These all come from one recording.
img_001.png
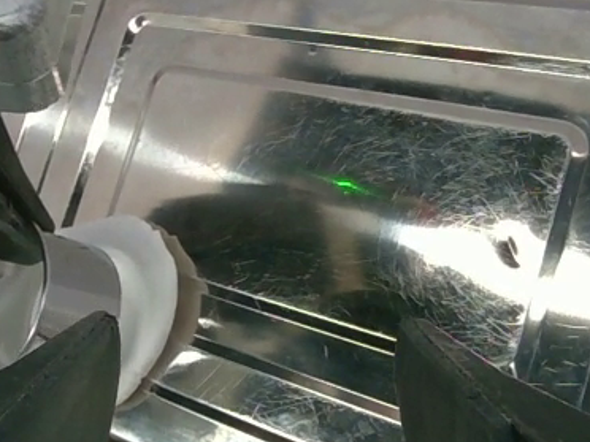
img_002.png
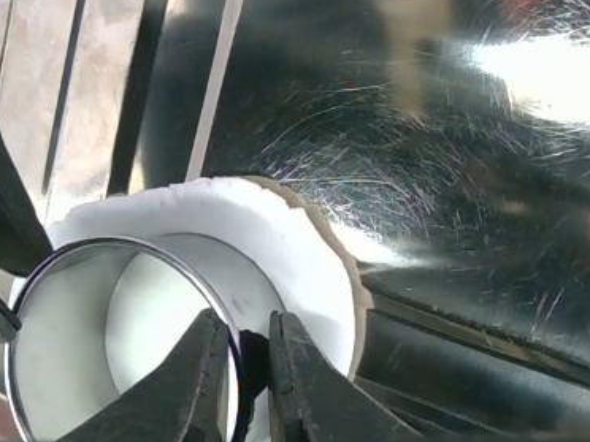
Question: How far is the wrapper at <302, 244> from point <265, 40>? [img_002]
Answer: Best guess: 50 mm.

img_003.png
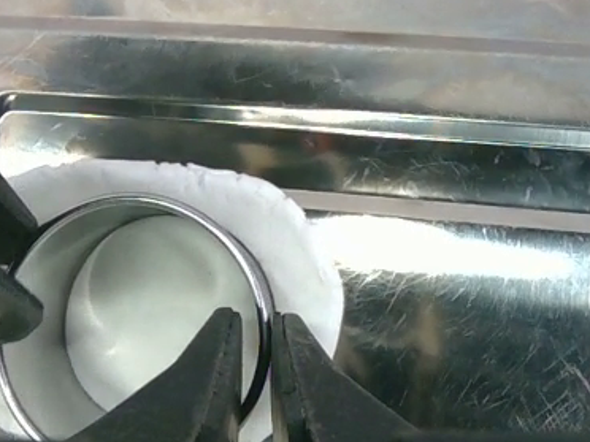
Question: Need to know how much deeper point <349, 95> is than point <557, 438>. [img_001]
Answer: Point <349, 95> is farther by 183 mm.

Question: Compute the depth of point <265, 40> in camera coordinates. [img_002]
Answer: Around 166 mm.

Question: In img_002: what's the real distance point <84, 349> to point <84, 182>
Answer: Roughly 45 mm in a straight line.

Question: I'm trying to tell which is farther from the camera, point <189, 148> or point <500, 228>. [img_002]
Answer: Probably point <189, 148>.

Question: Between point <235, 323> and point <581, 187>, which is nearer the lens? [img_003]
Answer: Should be point <235, 323>.

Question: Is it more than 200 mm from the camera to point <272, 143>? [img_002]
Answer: no

